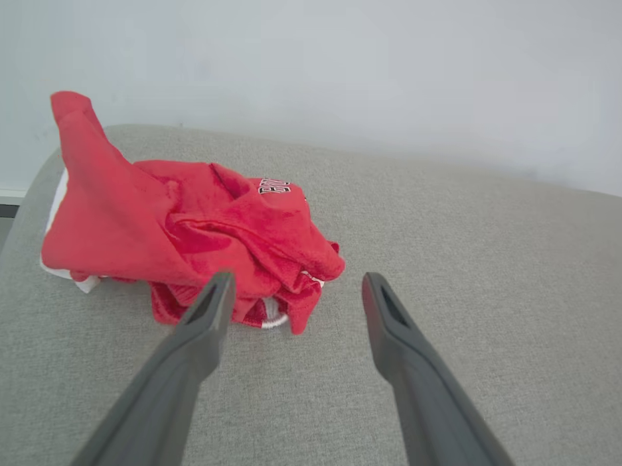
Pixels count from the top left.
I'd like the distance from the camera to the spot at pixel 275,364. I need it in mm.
Approximately 212 millimeters
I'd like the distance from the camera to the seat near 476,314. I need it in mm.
Approximately 270 millimeters
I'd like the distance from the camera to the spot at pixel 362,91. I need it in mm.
Approximately 493 millimeters
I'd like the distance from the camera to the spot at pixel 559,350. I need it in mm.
Approximately 265 millimeters
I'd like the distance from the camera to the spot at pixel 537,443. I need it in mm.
Approximately 212 millimeters
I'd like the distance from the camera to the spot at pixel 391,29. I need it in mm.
Approximately 432 millimeters
